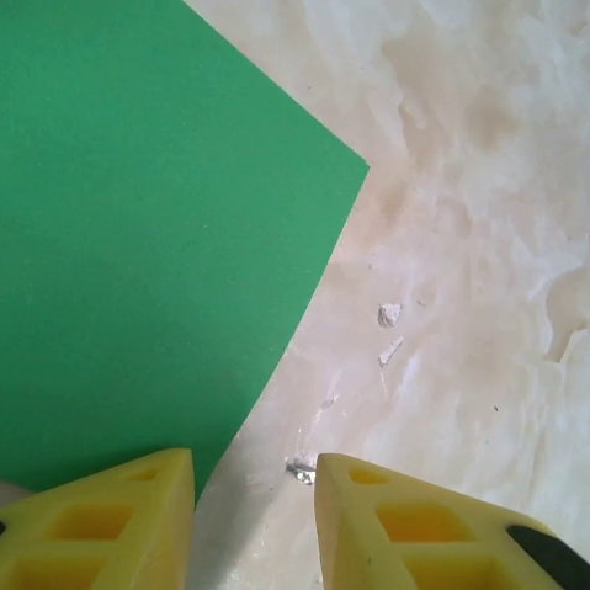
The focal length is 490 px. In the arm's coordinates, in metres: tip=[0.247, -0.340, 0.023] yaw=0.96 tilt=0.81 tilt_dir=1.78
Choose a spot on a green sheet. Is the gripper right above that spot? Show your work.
Green sheet: at (106, 211)
Spot straight below the gripper: (227, 465)
Offset right in the picture: about -0.027 m
Offset up in the picture: about 0.051 m
Picture right, in the arm's axes = (cos(yaw), sin(yaw)) = (cos(0.96), sin(0.96)) = (0.574, 0.819)
Picture up, in the arm's axes = (-sin(yaw), cos(yaw)) = (-0.819, 0.574)
Move = offset right * picture right + offset up * picture up = -0.027 * (0.574, 0.819) + 0.051 * (-0.819, 0.574) = (-0.057, 0.007) m
Goal = tip + move = (0.247, -0.340) + (-0.057, 0.007) = (0.190, -0.333) m
Distance to move = sqrt((-0.057)^2 + 0.007^2) = 0.057 m
Lined up (within 0.02 m)? 0.057 >= 0.02, so no
